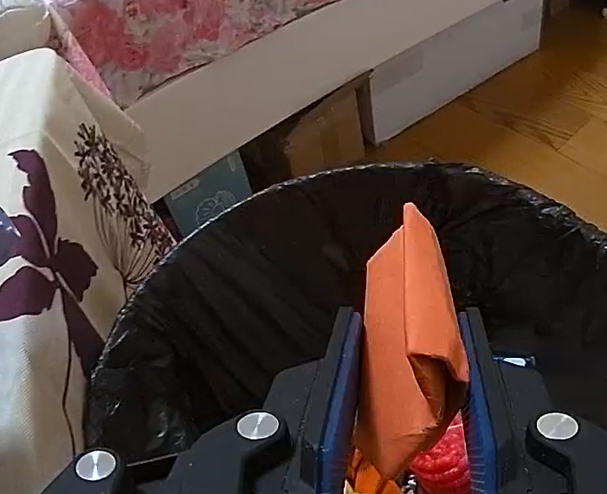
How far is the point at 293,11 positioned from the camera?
30.84 inches

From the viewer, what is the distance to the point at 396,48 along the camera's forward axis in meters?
0.980

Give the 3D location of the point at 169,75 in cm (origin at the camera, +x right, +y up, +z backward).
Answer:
(-19.8, 23.5, -71.8)

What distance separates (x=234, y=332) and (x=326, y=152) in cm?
80.2

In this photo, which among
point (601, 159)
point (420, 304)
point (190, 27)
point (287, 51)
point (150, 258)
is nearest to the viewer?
point (420, 304)

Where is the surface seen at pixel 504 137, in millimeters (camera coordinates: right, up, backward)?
(456, 250, -1143)

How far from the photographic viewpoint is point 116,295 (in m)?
0.346

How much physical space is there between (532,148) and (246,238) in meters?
0.984

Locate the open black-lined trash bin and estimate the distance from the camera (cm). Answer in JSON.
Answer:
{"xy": [235, 276], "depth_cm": 30.6}

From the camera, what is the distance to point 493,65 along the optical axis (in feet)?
4.185

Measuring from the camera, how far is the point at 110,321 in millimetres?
312

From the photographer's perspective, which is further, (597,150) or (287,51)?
(597,150)

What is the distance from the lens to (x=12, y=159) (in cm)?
26.8

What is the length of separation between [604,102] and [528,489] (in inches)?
54.10

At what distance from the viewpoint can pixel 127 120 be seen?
0.508 metres

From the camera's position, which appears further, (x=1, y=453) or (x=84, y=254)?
(x=84, y=254)

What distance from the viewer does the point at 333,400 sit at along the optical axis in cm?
9.2

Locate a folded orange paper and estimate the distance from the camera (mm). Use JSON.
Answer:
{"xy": [409, 328], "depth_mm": 101}

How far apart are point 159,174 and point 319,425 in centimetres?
77.1
